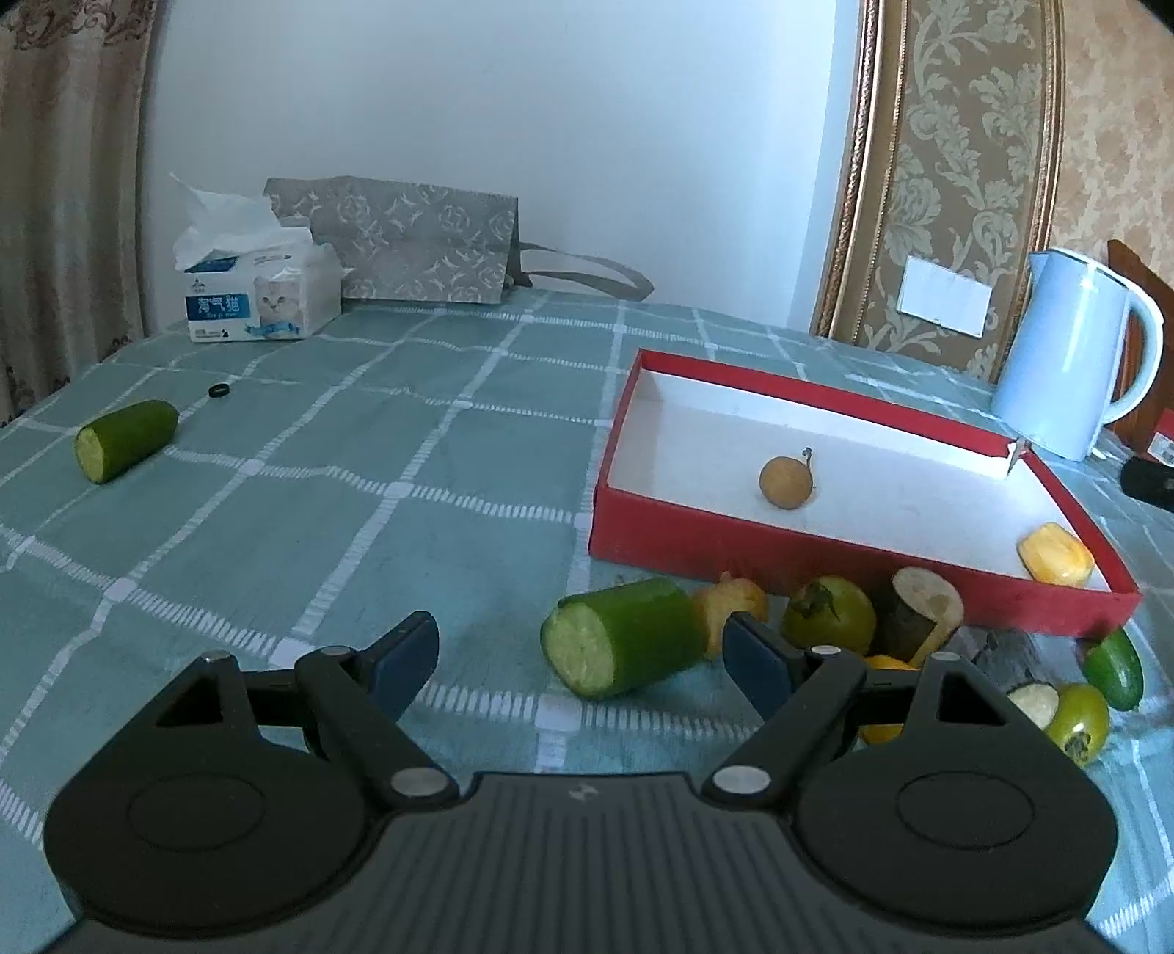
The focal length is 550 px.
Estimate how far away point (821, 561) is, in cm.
20.0
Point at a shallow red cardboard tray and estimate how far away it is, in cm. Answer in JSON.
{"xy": [919, 455], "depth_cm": 35.3}
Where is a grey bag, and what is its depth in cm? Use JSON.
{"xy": [405, 240], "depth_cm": 50.4}
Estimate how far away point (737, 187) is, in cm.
71.9
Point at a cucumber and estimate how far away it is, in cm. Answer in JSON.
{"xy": [613, 641], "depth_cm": 14.9}
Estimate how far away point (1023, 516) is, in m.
0.300
